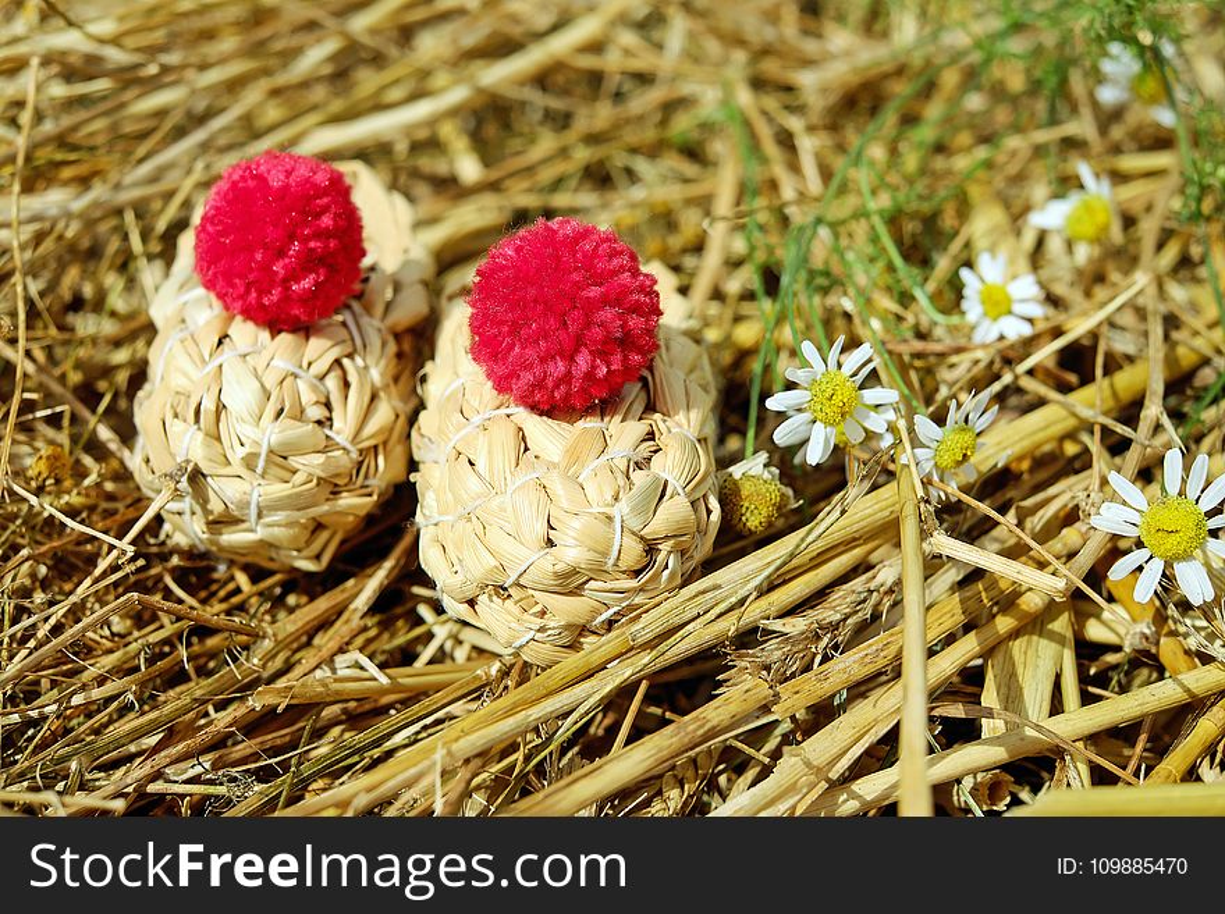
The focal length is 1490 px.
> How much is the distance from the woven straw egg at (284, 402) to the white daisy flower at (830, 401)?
8.4 centimeters.
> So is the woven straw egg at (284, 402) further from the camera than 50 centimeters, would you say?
No.
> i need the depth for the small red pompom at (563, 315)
21.8 centimeters.
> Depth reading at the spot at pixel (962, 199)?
30.3 centimeters.
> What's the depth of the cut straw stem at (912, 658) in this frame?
20.8 centimeters.
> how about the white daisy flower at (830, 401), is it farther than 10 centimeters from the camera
Yes.
